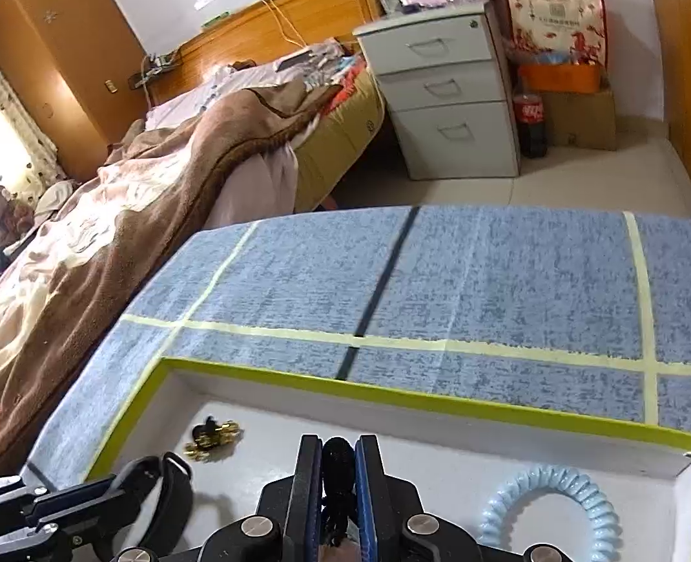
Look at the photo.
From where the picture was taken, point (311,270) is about 28.1cm away.
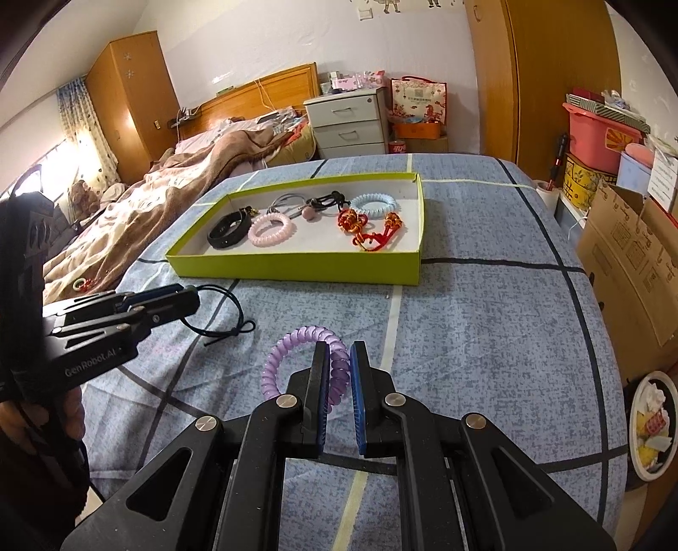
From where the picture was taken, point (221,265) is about 23.6cm away.
